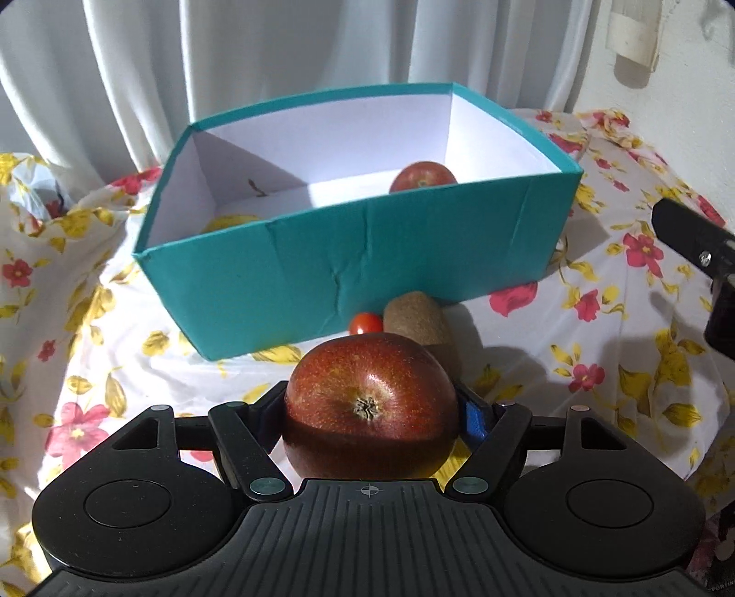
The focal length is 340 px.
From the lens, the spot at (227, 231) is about 15.5 cm away.
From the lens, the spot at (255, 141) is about 31.3 cm away.
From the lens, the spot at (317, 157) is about 34.8 cm away.
